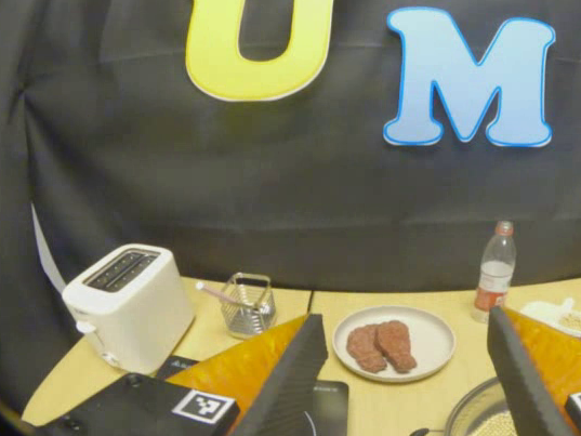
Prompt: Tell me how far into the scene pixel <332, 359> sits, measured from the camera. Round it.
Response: approximately 22 inches

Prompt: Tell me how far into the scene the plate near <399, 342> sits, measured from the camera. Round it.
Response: approximately 21 inches

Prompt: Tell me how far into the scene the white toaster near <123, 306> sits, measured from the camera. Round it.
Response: approximately 18 inches

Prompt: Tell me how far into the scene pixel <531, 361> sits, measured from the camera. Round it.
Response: approximately 3 inches

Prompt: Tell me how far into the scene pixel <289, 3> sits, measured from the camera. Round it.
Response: approximately 22 inches

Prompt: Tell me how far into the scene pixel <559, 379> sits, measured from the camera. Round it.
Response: approximately 3 inches

